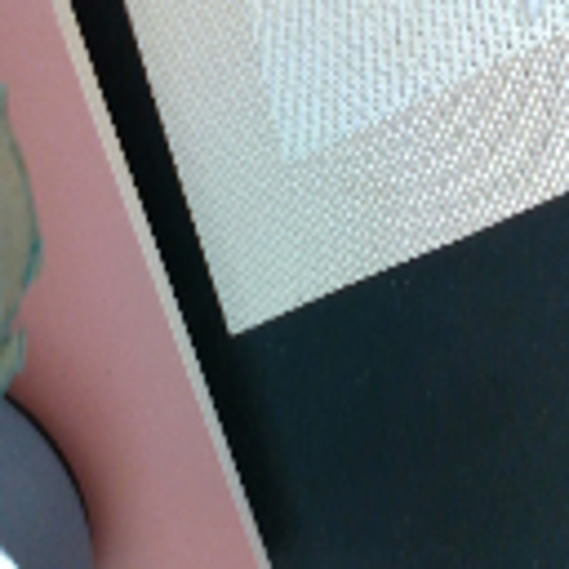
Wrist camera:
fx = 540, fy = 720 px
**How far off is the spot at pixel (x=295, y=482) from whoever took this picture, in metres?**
The camera is 0.247 metres from the spot at pixel (x=295, y=482).

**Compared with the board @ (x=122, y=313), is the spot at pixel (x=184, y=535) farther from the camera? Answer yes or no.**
Yes.

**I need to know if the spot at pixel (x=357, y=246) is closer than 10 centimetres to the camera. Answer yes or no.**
No.

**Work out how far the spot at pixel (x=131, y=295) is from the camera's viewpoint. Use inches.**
I'd estimate 8.1 inches.

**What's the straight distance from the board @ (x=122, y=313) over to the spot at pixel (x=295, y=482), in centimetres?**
Somewhere around 9.8 centimetres.

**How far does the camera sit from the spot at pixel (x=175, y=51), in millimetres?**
About 188 millimetres from the camera.

